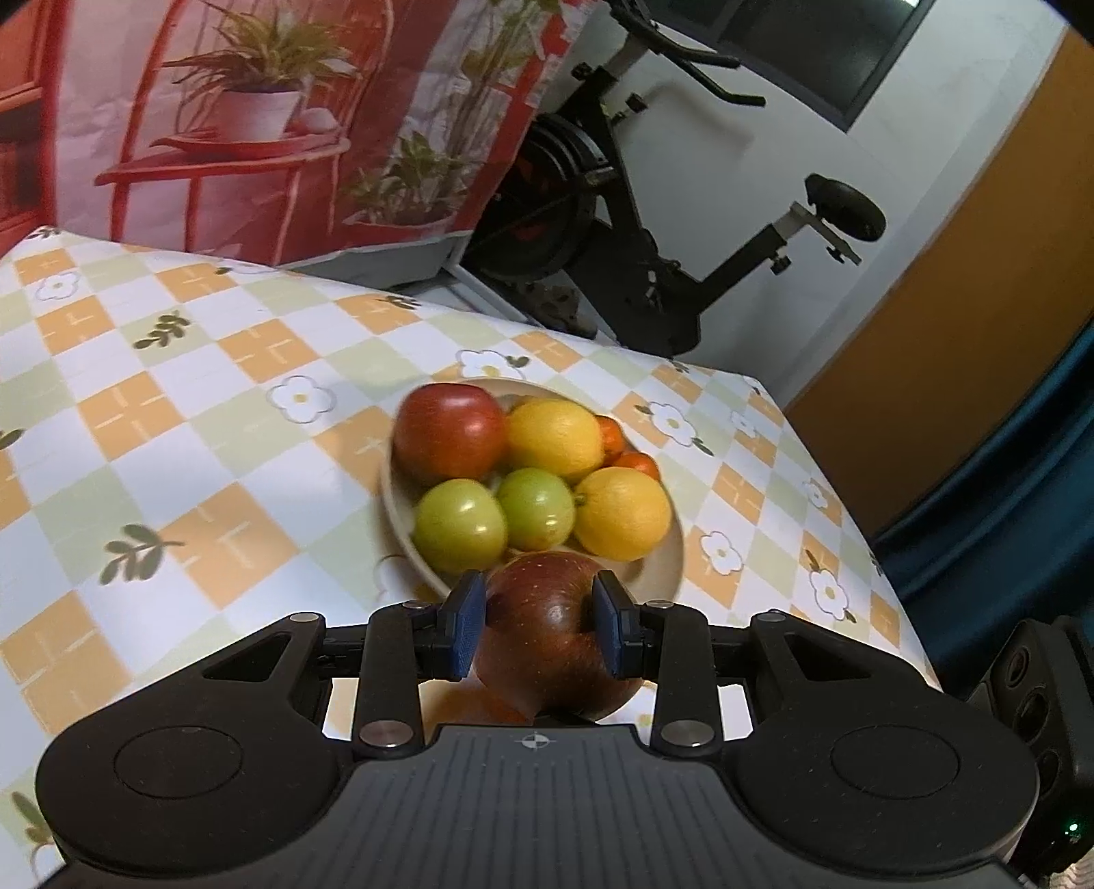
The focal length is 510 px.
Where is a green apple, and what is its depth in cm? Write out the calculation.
Position in the image: (457, 535)
Edge pixels: (412, 533), (504, 518)
Size in pixels = √((504 − 412)² + (533 − 518)²) = 93 px
Actual size ≈ 4.6 cm
Depth = focal length × actual size ÷ size in pixels = 510 × 4.6 ÷ 93 = 25.2 cm
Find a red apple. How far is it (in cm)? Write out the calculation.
Position in the image: (450, 427)
Edge pixels: (393, 438), (505, 427)
Size in pixels = √((505 − 393)² + (438 − 427)²) = 113 px
Actual size ≈ 6.1 cm
Depth = focal length × actual size ÷ size in pixels = 510 × 6.1 ÷ 113 = 27.5 cm
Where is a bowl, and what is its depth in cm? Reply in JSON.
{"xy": [655, 575], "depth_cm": 31.7}
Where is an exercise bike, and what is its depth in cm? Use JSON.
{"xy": [541, 226], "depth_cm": 126.3}
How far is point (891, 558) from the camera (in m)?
0.852
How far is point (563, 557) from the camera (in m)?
0.163
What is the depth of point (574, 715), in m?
0.146
